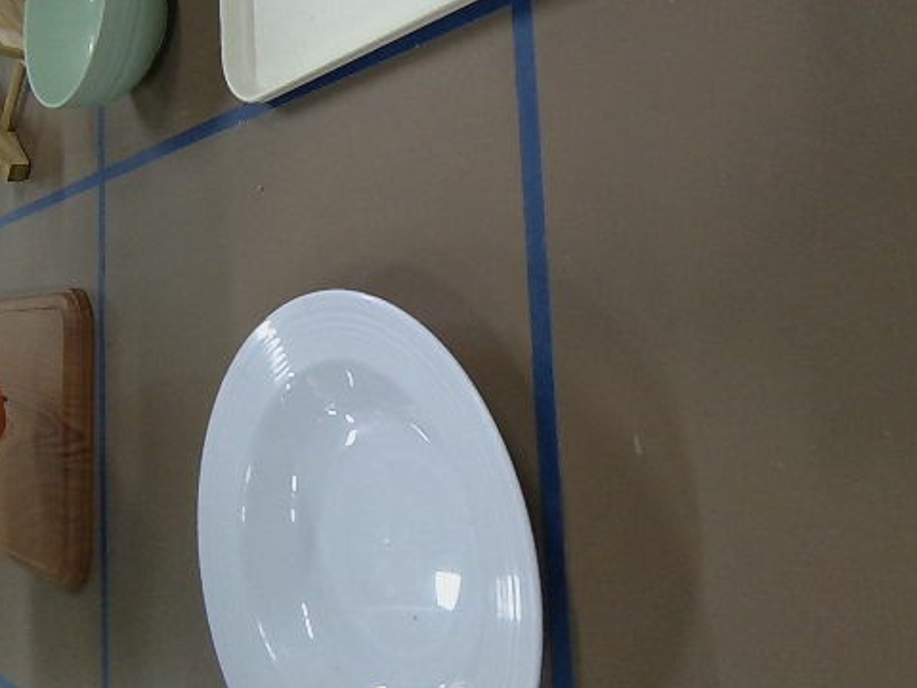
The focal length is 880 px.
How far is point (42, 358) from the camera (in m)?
0.671
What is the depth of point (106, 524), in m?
0.617
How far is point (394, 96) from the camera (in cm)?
40.5
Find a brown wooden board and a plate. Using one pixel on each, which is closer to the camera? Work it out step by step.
Brown wooden board: at (20, 497), depth ≈ 69.8 cm
Plate: at (371, 572), depth ≈ 38.8 cm
Depths: 38.8 < 69.8
Closer to the camera: plate
